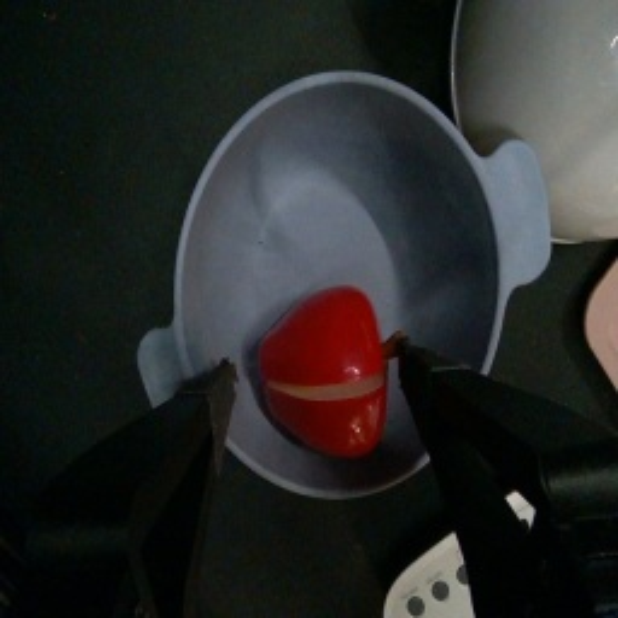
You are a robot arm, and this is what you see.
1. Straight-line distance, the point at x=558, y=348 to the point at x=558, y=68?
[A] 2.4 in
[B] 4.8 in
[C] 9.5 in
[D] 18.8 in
[B] 4.8 in
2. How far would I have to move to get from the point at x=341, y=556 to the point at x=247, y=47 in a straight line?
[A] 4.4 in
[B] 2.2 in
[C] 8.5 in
[C] 8.5 in
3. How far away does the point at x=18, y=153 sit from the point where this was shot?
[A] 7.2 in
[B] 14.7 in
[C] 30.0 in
[A] 7.2 in
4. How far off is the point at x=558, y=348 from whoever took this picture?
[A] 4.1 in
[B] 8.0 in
[B] 8.0 in
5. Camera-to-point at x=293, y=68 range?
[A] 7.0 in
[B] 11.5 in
[A] 7.0 in
